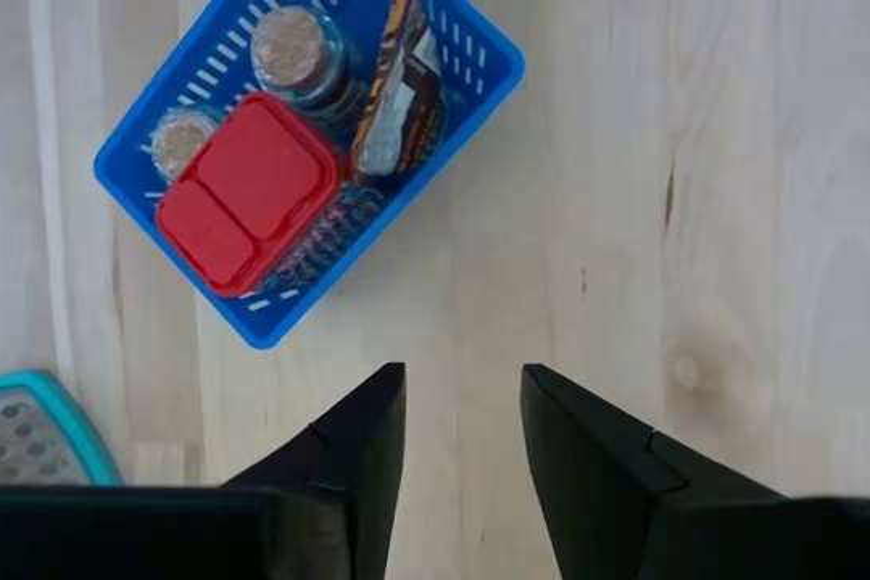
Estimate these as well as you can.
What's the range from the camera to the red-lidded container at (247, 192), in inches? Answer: approx. 7.1in
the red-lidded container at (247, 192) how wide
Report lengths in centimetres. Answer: approx. 6.5cm
